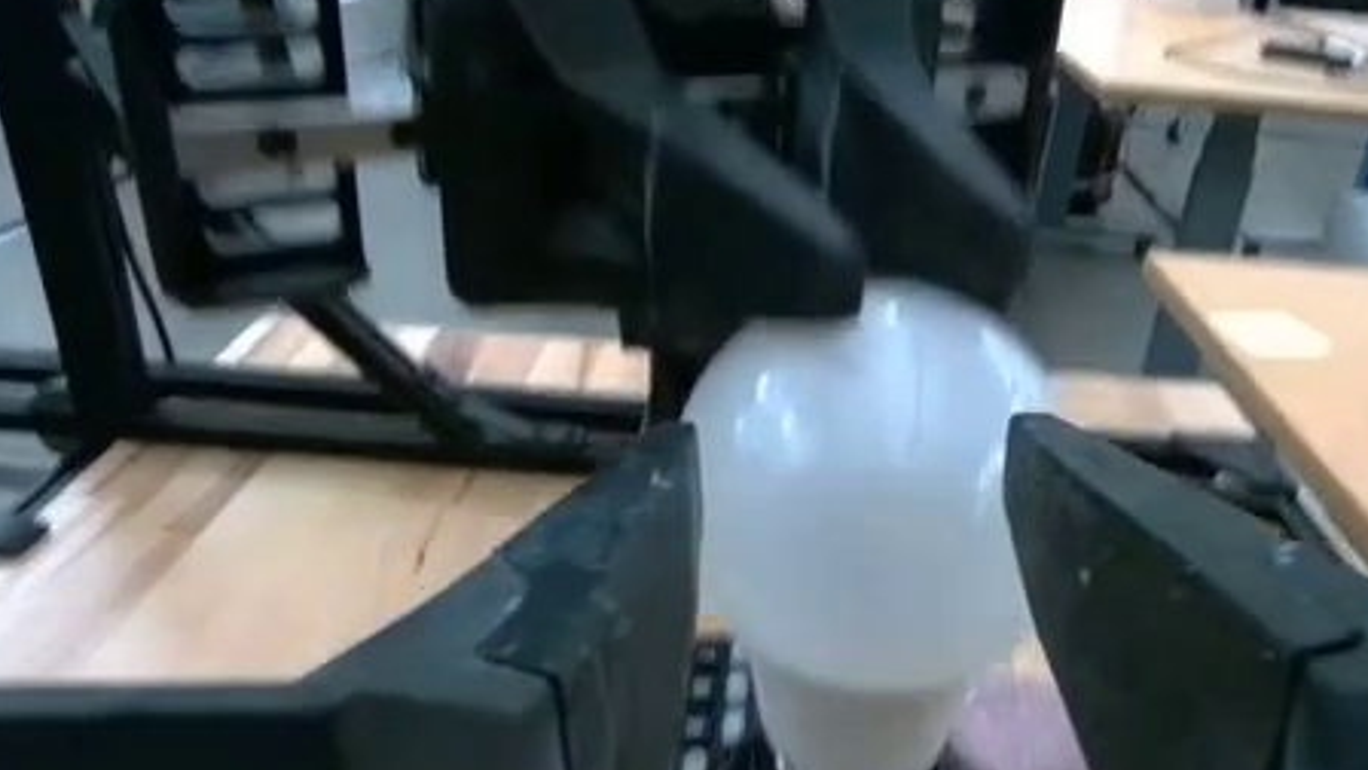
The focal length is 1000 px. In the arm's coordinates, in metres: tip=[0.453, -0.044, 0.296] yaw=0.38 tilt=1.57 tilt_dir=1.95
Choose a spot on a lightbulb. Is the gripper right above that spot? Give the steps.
Lightbulb: at (853, 517)
Going straight down, the gripper lands: below the picture
Error right in the picture ≈ 0.001 m
Error up in the picture ≈ 0.011 m
Picture right, in the arm's axes = (cos(yaw), sin(yaw)) = (cos(0.38), sin(0.38)) = (0.929, 0.371)
Picture up, in the arm's axes = (-sin(yaw), cos(yaw)) = (-0.371, 0.929)
Move = error right × picture right + error up × picture up = 0.001 × (0.929, 0.371) + 0.011 × (-0.371, 0.929) = (-0.003, 0.011) m
Goal = tip + move = (0.453, -0.044) + (-0.003, 0.011) = (0.450, -0.033) m
Length of the move = √((-0.003)² + 0.011²) = 0.011 m
Lined up (within 0.02 m)? 0.011 < 0.02, so yes
